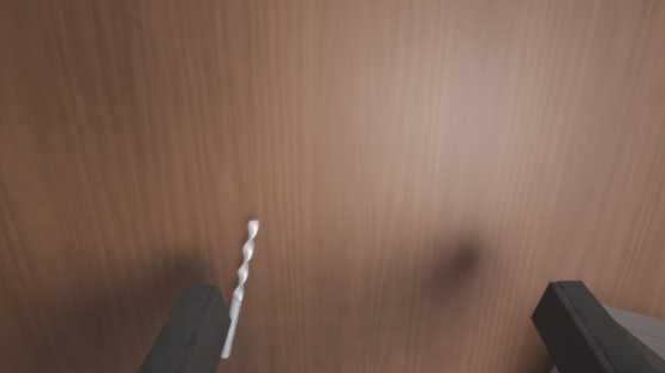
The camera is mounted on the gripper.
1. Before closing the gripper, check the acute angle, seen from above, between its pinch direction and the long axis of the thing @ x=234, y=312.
74 degrees
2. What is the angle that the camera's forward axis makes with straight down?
18 degrees
